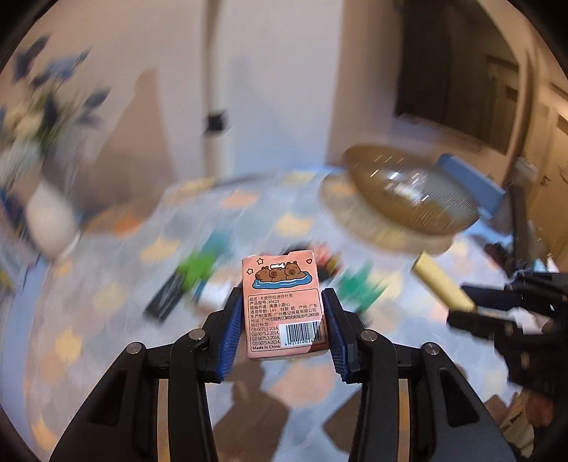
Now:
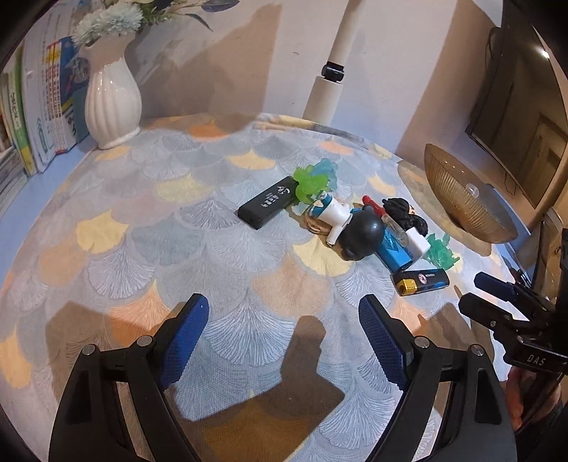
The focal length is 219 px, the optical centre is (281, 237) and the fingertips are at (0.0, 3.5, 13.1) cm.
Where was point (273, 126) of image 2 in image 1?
[181, 196]
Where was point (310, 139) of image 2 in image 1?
[211, 201]
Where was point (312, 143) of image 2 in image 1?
[213, 206]
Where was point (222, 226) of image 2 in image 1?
[136, 328]
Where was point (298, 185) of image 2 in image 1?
[187, 273]
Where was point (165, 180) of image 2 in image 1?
[98, 291]
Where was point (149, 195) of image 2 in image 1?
[89, 308]
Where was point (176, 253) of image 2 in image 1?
[111, 357]
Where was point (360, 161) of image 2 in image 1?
[269, 204]
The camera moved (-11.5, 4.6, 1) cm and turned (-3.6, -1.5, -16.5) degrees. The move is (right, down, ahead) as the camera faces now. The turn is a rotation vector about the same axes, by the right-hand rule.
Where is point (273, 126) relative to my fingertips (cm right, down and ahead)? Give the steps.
Match in image 1: (181, 196)
Lens distortion: too large to triangulate
Depth ~ 30.2 cm
Right of the camera ~ -1.2 cm
Down from the camera ~ -16.9 cm
Offset = (right, down, depth) - fingertips = (-1.2, -16.9, 30.2) - (0.0, 3.5, 13.1) = (-1.2, -20.4, 17.1) cm
Between the fingers? no
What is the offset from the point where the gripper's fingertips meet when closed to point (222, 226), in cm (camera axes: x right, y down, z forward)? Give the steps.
Match in image 1: (136, 328)
Lens distortion: too large to triangulate
Depth ~ 17.1 cm
Right of the camera = (x - centre x) * depth / focal length = (222 - 281) * 17.1 / 219 = -4.6 cm
Down from the camera = (y - centre y) * depth / focal length = (226 - 237) * 17.1 / 219 = -0.9 cm
Offset = (right, down, depth) - fingertips = (-4.6, -0.9, 17.1) - (0.0, 3.5, 13.1) = (-4.6, -4.4, 4.0) cm
Between the fingers? no
